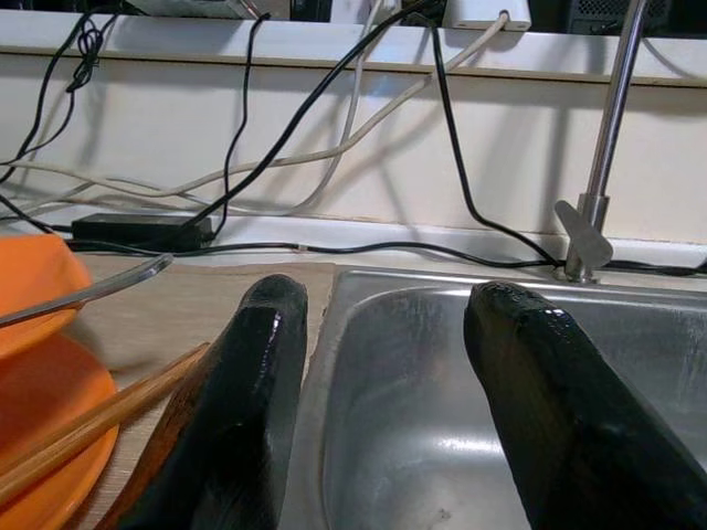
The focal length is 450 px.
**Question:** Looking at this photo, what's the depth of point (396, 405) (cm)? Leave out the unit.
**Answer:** 40.1

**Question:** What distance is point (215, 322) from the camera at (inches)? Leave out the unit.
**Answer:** 11.5

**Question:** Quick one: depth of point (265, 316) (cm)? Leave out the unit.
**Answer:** 7.5

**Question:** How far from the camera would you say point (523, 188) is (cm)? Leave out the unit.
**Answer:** 49.3

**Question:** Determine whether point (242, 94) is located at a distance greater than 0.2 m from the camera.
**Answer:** yes

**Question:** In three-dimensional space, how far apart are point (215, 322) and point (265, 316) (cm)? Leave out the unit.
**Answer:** 23.2

